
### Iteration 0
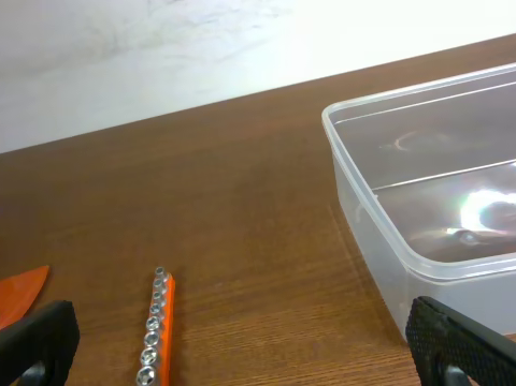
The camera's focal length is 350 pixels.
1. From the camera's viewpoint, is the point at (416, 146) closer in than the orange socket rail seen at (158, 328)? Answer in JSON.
{"result": false}
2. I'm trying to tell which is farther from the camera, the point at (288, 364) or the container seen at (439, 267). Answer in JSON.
{"result": "point at (288, 364)"}
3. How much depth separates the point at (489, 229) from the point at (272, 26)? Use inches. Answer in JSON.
{"result_in": 10.4}

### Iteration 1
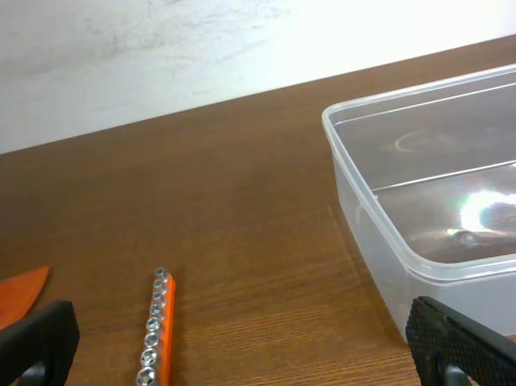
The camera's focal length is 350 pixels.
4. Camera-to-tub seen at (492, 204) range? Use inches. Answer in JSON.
{"result_in": 12.5}

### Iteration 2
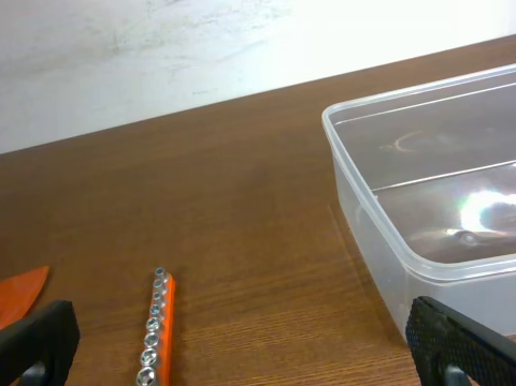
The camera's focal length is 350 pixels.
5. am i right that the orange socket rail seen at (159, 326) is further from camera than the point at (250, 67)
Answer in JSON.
{"result": false}
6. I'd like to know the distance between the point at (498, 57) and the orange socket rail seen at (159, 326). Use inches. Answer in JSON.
{"result_in": 24.1}
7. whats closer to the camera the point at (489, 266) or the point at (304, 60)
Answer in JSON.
{"result": "point at (489, 266)"}

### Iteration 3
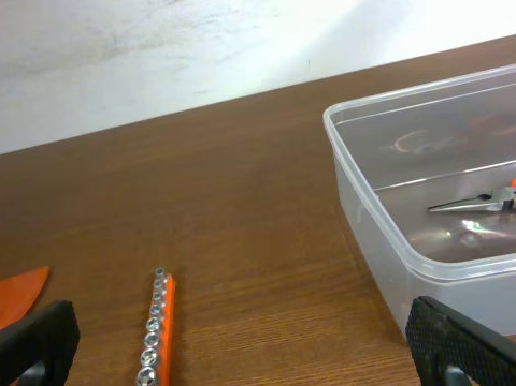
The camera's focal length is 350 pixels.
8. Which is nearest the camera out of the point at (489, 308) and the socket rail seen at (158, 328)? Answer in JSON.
{"result": "point at (489, 308)"}
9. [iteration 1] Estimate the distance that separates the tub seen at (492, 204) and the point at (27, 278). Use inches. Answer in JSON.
{"result_in": 18.0}
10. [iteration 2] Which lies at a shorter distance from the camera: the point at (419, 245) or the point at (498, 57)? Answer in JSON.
{"result": "point at (419, 245)"}
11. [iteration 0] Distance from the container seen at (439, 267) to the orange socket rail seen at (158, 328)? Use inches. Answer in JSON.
{"result_in": 7.9}
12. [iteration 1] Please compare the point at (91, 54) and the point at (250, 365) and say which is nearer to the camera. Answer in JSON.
{"result": "point at (250, 365)"}
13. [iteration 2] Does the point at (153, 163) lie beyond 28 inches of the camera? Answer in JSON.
{"result": false}
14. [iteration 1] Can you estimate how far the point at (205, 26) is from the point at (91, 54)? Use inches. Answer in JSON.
{"result_in": 7.5}
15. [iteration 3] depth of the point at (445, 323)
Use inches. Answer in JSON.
{"result_in": 3.1}
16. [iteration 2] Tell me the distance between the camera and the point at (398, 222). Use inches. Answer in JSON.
{"result_in": 12.6}
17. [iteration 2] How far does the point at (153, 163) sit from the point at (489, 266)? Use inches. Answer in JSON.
{"result_in": 16.6}
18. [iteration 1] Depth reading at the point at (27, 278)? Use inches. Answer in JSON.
{"result_in": 13.8}
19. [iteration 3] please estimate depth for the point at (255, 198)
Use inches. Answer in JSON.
{"result_in": 15.3}
